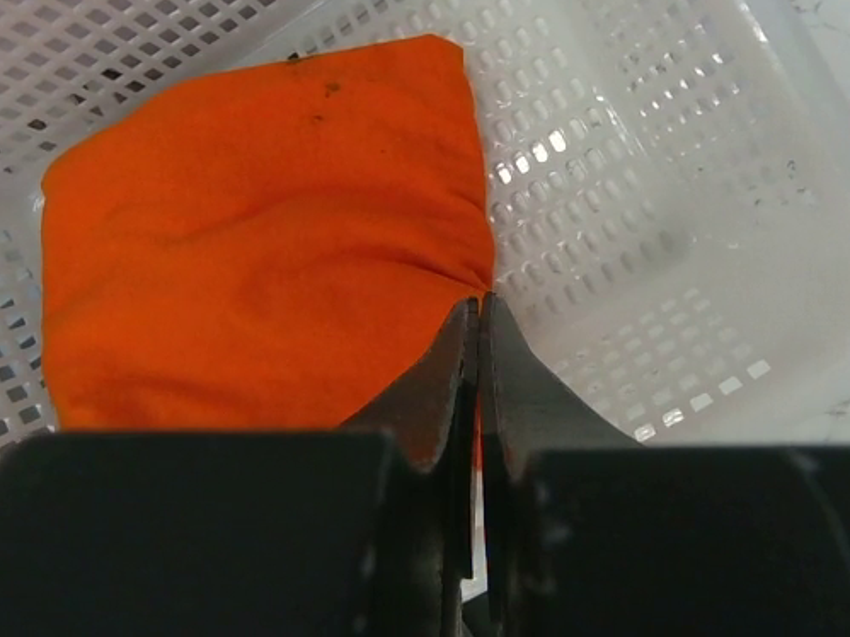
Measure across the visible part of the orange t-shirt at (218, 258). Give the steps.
True size ~ 18.6 cm
Edge pixels: (44, 289), (483, 212)
Size in pixels = sqrt((483 - 44)**2 + (289 - 212)**2) = 446 px
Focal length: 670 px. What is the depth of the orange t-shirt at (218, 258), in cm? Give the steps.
Distance = focal length * true size / size in pixels = 670 * 18.6 / 446 = 27.9 cm
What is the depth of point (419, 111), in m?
0.27
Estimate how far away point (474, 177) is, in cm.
27.7
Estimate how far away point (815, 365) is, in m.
0.20
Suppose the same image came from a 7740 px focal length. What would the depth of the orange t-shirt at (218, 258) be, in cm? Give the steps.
Distance = focal length * true size / size in pixels = 7740 * 18.6 / 446 = 322.8 cm
